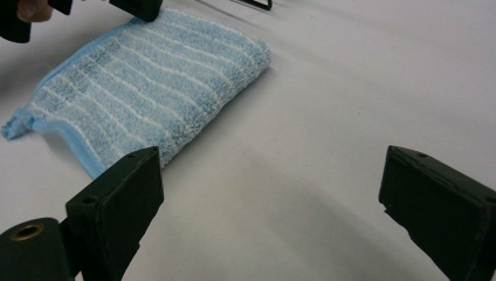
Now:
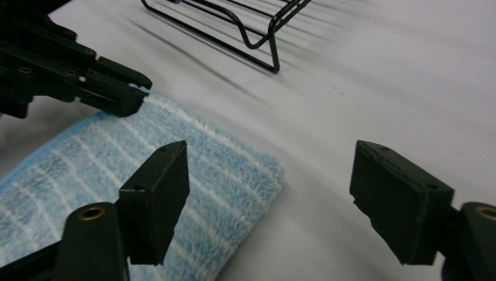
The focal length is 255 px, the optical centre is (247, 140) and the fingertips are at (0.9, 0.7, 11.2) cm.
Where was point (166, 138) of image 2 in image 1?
[186, 33]
